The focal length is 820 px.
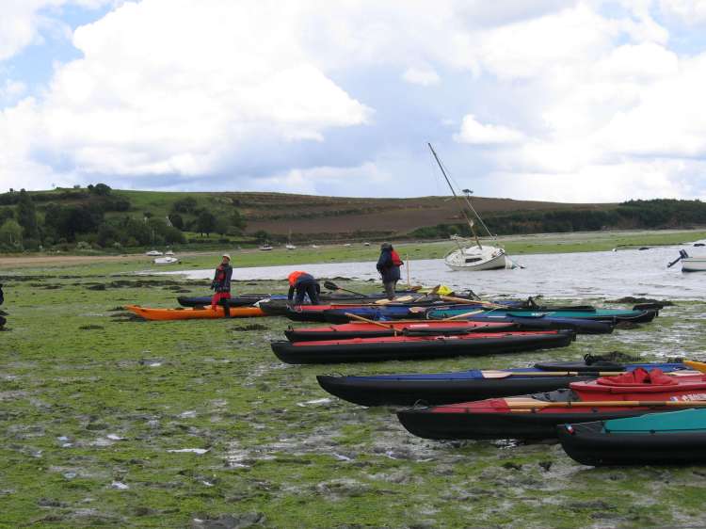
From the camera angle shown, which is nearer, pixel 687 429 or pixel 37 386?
pixel 687 429

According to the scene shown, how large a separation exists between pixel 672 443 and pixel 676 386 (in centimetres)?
108

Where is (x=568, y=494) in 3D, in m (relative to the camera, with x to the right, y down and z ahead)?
(2.00, 2.14, 7.66)

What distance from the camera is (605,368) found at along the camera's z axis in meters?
10.7

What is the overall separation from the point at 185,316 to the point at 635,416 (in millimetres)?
16639

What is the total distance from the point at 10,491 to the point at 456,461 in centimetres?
448

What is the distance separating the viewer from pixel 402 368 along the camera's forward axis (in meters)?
14.4

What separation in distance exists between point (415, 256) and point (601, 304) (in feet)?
152

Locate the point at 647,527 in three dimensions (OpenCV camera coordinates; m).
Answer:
(2.45, 2.19, 6.84)

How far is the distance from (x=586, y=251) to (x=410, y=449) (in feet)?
203

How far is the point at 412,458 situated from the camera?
8.88m

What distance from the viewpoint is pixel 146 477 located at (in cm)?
832

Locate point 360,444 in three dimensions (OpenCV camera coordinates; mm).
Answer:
(81, 2080, 9484)

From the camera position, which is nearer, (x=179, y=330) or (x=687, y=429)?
(x=687, y=429)

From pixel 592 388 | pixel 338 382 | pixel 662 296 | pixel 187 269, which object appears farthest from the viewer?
pixel 187 269

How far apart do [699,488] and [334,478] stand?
3480mm

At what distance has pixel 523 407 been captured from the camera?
9.04 metres

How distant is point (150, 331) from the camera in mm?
20609

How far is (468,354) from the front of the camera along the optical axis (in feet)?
50.1

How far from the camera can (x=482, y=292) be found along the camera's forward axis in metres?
32.4

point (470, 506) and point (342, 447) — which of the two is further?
point (342, 447)

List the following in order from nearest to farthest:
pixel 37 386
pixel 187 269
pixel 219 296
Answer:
pixel 37 386 < pixel 219 296 < pixel 187 269

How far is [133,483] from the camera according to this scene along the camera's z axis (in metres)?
8.14
